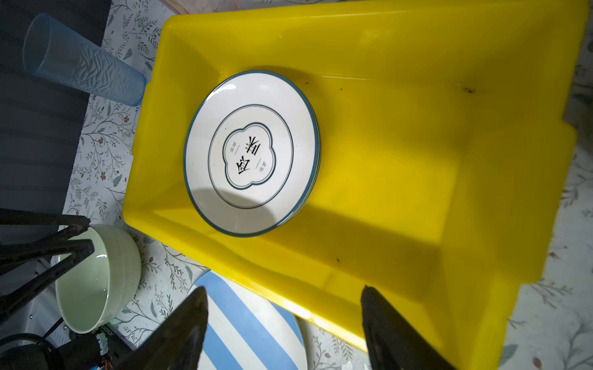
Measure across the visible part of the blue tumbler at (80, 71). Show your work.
Actual span ≈ 7.4 cm
Endpoints: (71, 87), (97, 45)
Span in the image = √((97 - 71)² + (87 - 45)²) = 49 px
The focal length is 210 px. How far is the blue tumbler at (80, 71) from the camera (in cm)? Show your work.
Distance from the camera = focal length · actual span / span in the image = 210 · 7.4 / 49 = 31.7 cm
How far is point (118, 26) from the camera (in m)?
0.465
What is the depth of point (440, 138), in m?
0.216
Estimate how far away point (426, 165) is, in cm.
21.9
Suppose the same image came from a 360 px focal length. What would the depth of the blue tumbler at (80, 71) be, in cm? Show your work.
Distance from the camera = focal length · actual span / span in the image = 360 · 7.4 / 49 = 54.4 cm
